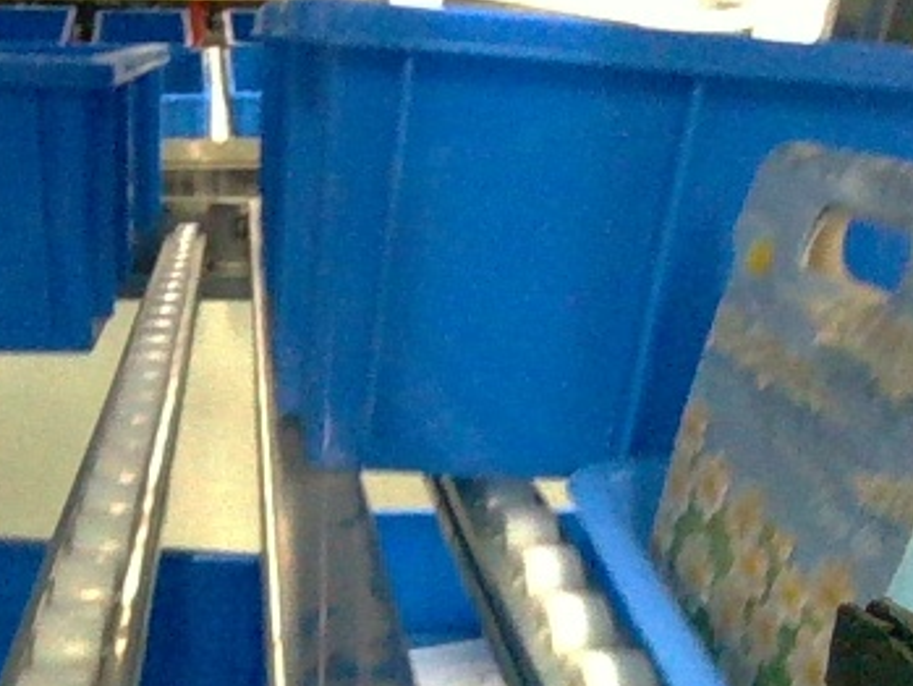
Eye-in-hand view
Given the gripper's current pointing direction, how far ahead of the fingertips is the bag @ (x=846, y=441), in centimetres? 15.2 centimetres
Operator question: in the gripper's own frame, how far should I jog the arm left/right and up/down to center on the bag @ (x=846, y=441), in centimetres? right: 12.5 centimetres / down: 7.4 centimetres
